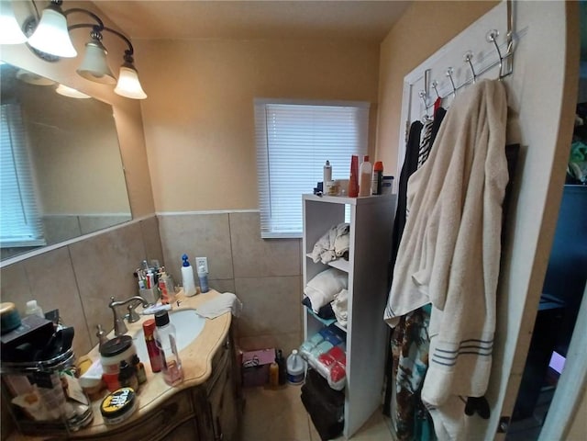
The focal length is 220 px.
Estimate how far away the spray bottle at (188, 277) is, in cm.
132.4
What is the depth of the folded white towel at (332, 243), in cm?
115.8
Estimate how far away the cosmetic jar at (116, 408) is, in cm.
62.7
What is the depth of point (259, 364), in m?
1.567
